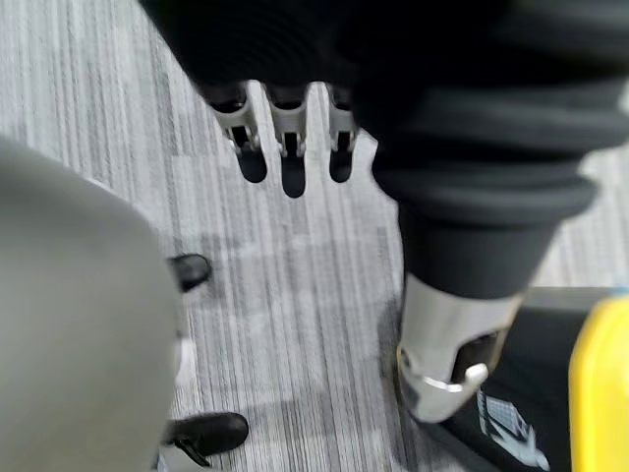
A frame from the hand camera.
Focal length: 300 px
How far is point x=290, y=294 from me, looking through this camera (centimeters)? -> ~59.2 cm
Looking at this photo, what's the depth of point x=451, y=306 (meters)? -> ~0.068 m
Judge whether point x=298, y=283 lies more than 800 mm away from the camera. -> No
